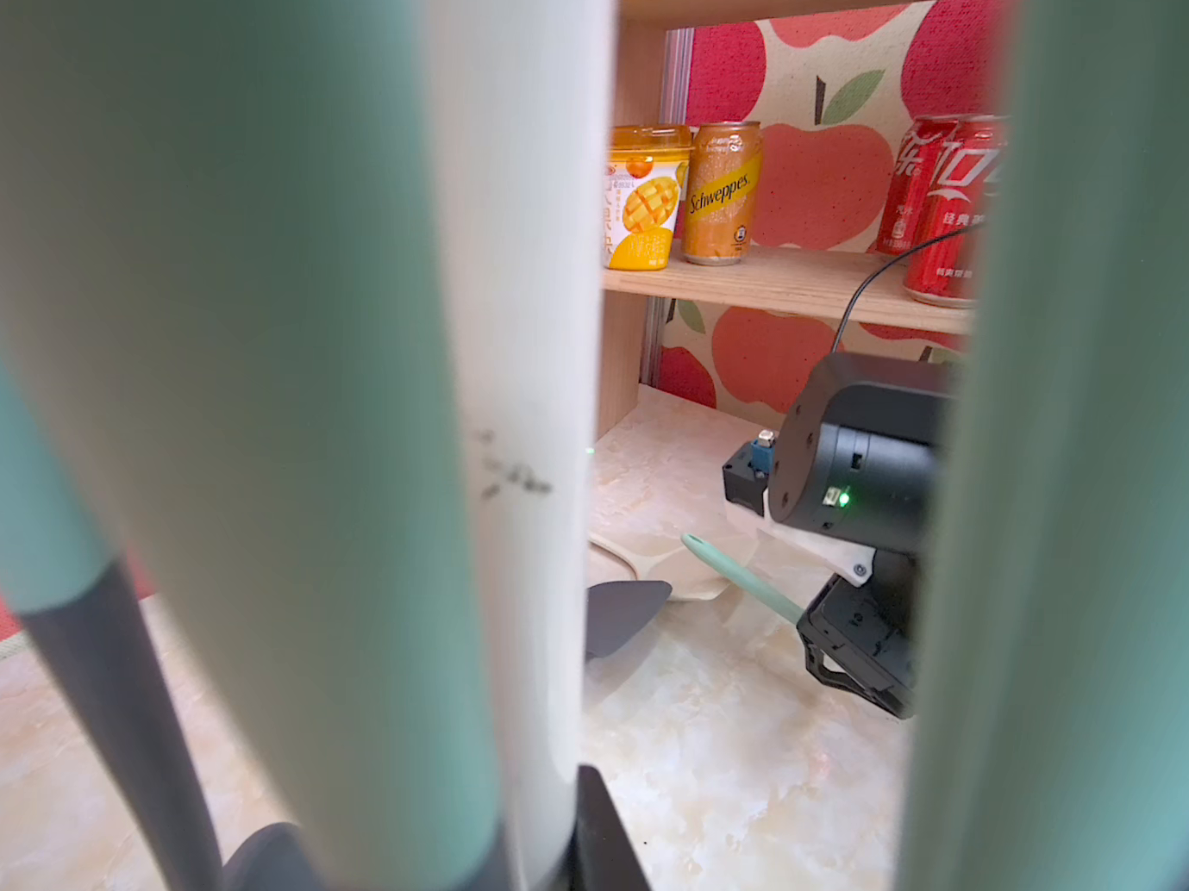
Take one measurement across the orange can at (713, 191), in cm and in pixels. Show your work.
Physical size ≈ 6.1 cm
Edge pixels: (687, 188), (755, 196)
Size in the image = √((755 − 687)² + (196 − 188)²) = 68 px
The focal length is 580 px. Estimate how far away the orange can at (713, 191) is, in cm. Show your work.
Depth = focal length × physical size / size in the image = 580 × 6.1 / 68 = 52.0 cm
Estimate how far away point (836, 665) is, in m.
0.293
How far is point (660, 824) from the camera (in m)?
0.332
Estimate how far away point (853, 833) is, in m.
0.325
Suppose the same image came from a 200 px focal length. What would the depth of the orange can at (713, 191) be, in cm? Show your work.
Depth = focal length × physical size / size in the image = 200 × 6.1 / 68 = 17.9 cm
